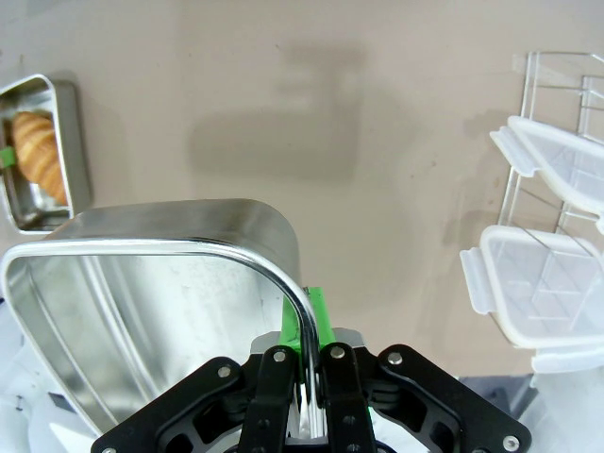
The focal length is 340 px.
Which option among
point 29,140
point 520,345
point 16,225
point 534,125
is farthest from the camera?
point 16,225

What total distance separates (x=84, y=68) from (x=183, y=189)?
0.193 meters

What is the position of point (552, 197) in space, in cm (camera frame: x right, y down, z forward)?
(29.8, -4.3, 33.1)

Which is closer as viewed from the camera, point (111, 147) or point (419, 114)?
point (419, 114)

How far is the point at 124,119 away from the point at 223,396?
339 millimetres

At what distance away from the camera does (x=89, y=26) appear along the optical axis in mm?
285

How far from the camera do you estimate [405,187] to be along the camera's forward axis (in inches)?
13.52

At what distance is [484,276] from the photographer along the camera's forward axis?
0.272 m

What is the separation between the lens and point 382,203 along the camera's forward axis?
0.351 meters

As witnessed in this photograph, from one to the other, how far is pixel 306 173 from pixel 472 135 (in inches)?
7.04

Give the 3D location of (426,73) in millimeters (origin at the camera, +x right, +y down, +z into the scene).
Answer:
(121, -157, 296)

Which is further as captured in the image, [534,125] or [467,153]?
[467,153]

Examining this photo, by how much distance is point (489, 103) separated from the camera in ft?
0.986

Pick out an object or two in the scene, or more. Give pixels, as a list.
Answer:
- empty tub [142, 312]

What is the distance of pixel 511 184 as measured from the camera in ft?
1.087

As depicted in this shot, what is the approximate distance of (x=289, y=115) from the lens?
1.055ft

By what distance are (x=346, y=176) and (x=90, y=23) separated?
0.344 meters

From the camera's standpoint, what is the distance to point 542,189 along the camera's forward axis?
0.329 meters
